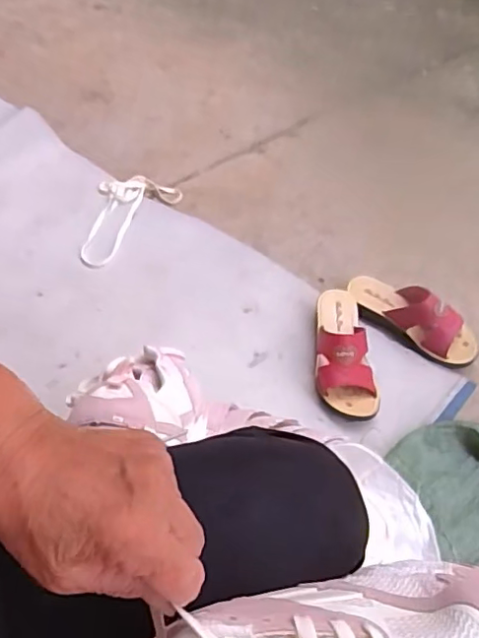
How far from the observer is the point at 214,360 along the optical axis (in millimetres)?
945

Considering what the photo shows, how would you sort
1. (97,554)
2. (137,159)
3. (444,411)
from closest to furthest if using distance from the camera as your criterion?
1. (97,554)
2. (444,411)
3. (137,159)

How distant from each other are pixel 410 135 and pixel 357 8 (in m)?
0.50

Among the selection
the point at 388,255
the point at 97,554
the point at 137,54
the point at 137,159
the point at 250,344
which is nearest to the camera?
the point at 97,554

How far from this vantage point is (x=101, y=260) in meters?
1.06

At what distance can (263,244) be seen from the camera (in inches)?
43.28

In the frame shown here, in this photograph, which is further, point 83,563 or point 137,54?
point 137,54

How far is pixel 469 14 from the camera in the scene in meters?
1.69

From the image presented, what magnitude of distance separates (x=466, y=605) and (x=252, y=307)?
74.1 centimetres

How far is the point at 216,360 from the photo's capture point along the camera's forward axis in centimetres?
94.4

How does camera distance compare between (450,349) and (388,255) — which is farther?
(388,255)

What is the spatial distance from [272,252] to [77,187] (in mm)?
394

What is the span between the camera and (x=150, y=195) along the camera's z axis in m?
1.17

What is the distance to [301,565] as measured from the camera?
12.28 inches

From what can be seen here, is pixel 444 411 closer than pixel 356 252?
Yes

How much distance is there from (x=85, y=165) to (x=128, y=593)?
1082 millimetres

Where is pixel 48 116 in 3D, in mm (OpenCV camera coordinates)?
(-388, -400, 1303)

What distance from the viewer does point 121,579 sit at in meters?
0.24

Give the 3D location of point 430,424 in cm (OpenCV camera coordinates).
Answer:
(27.8, 15.7, 83.0)

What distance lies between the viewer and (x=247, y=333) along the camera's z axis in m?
0.96

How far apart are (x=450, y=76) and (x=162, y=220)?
0.83m

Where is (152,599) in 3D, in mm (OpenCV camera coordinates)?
(-40, 129, 253)

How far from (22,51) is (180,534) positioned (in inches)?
57.23
